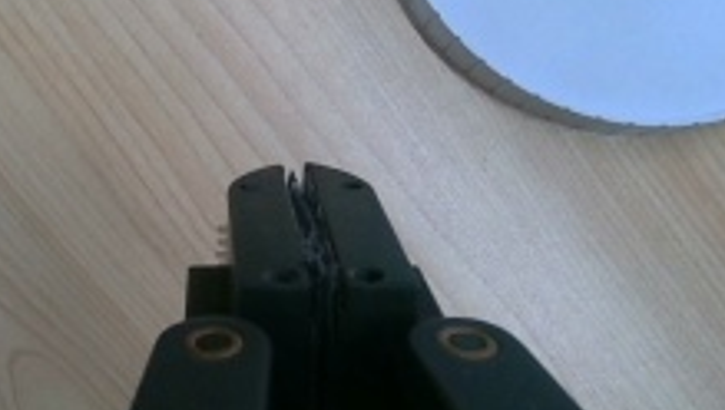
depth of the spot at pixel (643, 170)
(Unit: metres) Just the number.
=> 0.253
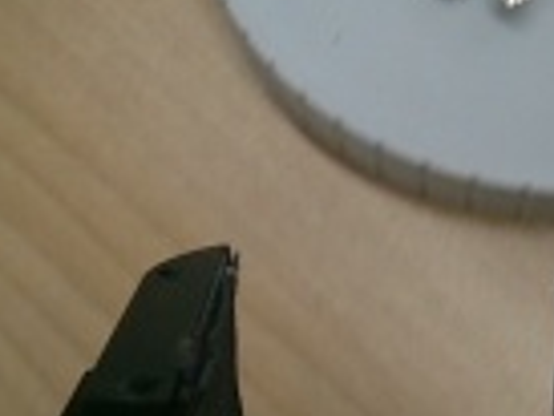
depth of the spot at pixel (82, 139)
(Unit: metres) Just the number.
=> 0.206
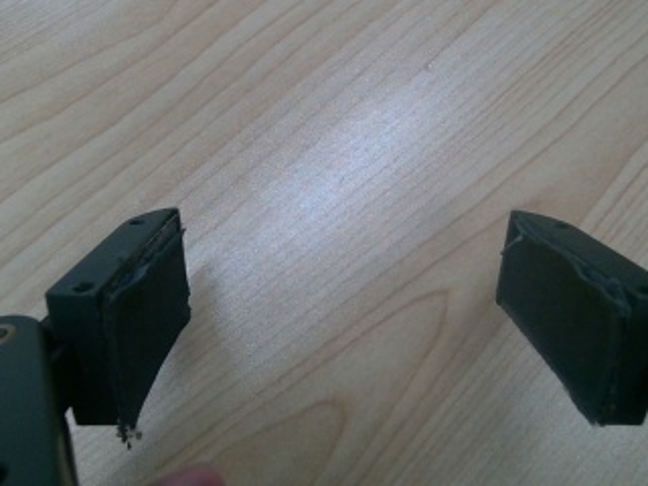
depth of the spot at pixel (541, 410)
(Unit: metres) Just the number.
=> 0.112
